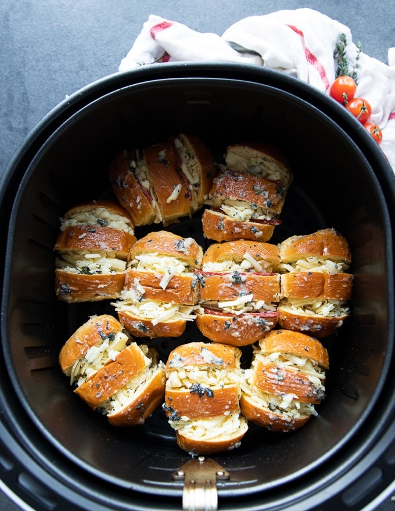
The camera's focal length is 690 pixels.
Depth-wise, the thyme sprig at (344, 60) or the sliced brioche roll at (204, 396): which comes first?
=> The sliced brioche roll.
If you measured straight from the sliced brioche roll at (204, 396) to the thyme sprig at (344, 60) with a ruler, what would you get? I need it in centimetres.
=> 27.4 centimetres.
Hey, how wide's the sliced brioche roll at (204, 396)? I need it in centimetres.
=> 5.0 centimetres.
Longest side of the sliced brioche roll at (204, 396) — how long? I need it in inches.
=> 3.0 inches.
